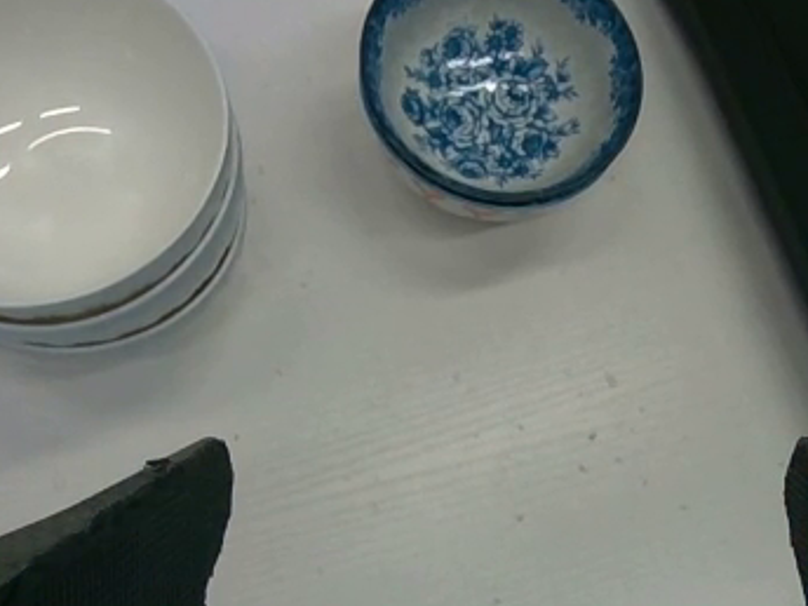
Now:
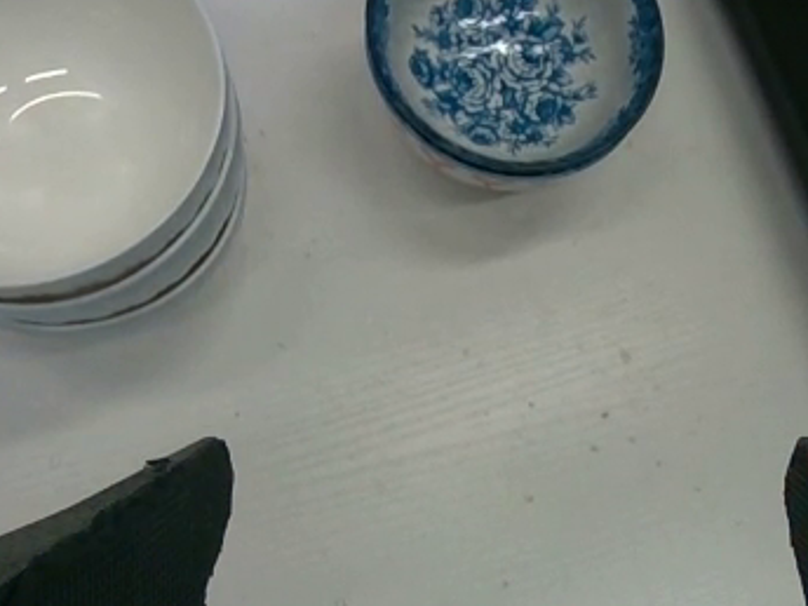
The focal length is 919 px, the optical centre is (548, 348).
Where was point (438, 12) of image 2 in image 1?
[428, 54]
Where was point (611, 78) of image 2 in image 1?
[593, 114]
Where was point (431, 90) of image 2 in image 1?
[421, 127]
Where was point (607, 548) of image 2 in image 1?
[595, 565]
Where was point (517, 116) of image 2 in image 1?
[504, 151]
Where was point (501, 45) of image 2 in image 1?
[488, 84]
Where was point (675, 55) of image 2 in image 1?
[650, 91]
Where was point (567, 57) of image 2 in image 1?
[551, 95]
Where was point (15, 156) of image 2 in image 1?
[27, 186]
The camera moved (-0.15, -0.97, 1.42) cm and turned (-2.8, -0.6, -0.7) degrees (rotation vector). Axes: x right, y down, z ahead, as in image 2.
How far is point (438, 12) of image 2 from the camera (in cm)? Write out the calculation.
In image 1: (428, 54)
Lens distortion: small
Corrected for the turn = (428, 54) rotated by (2.8, 0.6, 0.7) degrees = (440, 3)
Disparity in y = 3 - 12 = -9 px, too small to triangulate
Estimated depth ≈ 38.6 cm
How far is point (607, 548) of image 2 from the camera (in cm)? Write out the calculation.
In image 1: (595, 565)
Lens distortion: small
Corrected for the turn = (595, 565) rotated by (2.8, 0.6, 0.7) degrees = (602, 519)
Disparity in y = 519 - 548 = -29 px
Pixels from centre = 519 - 348 = 171 px
Depth = (focal length · move down - pixels from centre · move ahead) / disparity = (919 · (-0.97) - 171 · 1.42) / (-29) = (-891.43 - 242.82) / (-29) = -1134.25 / (-29) = 39.1 cm
